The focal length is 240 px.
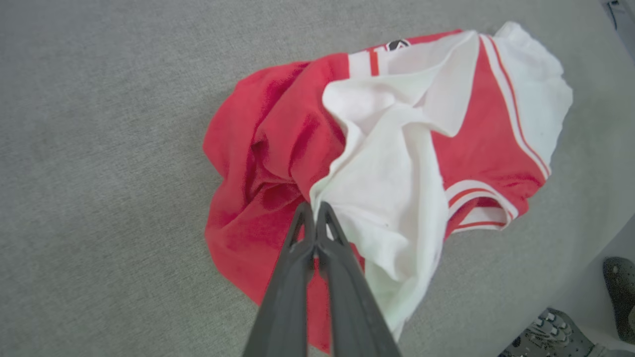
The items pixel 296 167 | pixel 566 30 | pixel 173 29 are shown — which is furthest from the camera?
pixel 566 30

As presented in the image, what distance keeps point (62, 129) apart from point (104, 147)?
3.3 cm

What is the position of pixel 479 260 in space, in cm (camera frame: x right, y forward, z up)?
(15.4, 22.4, -8.3)

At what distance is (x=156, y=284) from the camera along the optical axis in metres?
0.16

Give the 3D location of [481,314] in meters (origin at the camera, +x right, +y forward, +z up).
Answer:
(0.156, 0.223, -0.134)

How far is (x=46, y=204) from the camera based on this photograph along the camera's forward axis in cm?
15.4

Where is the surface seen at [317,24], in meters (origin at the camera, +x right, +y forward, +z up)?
(0.002, 0.214, 0.131)

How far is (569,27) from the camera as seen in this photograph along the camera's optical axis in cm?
30.6

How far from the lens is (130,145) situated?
6.64 inches

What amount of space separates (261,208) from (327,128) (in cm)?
6.2

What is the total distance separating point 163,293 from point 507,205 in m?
0.28

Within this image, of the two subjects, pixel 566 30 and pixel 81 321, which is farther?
pixel 566 30

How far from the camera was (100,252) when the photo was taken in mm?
156

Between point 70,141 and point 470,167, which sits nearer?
point 70,141

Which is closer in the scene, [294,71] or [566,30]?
[294,71]

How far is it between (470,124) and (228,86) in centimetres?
20.2

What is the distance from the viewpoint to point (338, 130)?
0.444 ft

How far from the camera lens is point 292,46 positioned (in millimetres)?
204

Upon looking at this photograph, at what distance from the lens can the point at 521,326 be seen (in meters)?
0.24

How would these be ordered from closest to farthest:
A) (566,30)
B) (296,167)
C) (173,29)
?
(296,167) < (173,29) < (566,30)

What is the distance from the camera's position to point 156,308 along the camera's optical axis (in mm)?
158

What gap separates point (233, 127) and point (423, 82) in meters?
0.12

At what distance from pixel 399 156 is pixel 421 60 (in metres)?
0.10
